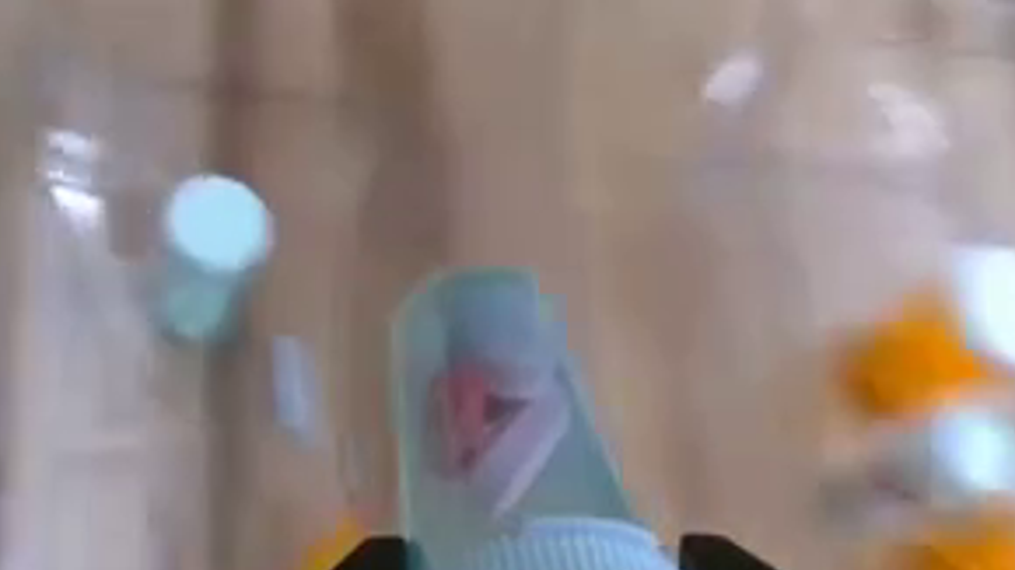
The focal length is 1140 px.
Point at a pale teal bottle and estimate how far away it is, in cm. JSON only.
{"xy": [516, 568], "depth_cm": 8.9}
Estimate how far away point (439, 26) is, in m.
0.435
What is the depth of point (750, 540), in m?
0.395
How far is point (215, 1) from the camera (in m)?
0.407
